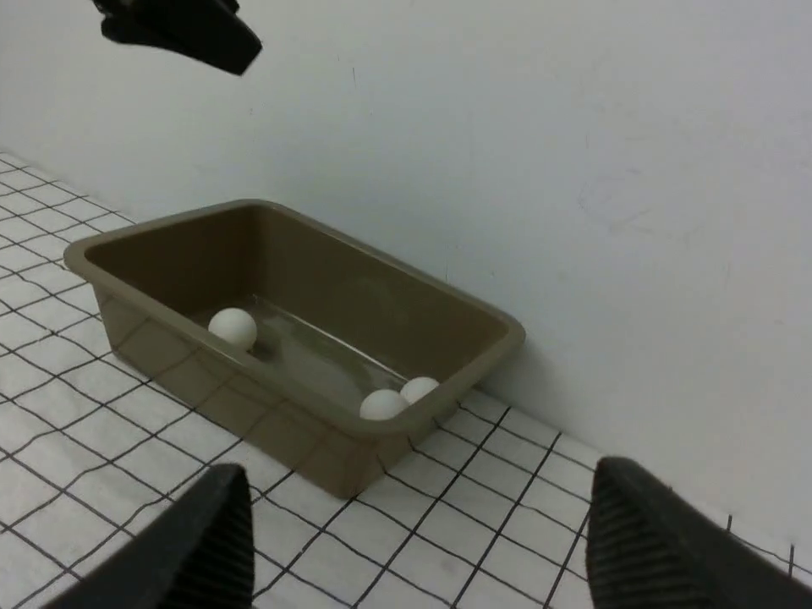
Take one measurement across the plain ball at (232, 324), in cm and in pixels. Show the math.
Physical size ≈ 3.8 cm
Edges: (214, 315), (257, 336)
Size in the image = √((257 - 214)² + (336 - 315)²) = 48 px
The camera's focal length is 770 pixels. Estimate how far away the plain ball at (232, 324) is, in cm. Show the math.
Distance = focal length × physical size / size in the image = 770 × 3.8 / 48 = 61.0 cm
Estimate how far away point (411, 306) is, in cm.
65.9
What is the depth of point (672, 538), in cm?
9.0
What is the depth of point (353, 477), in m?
0.507
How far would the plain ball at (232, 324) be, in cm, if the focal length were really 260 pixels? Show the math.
Distance = focal length × physical size / size in the image = 260 × 3.8 / 48 = 20.6 cm
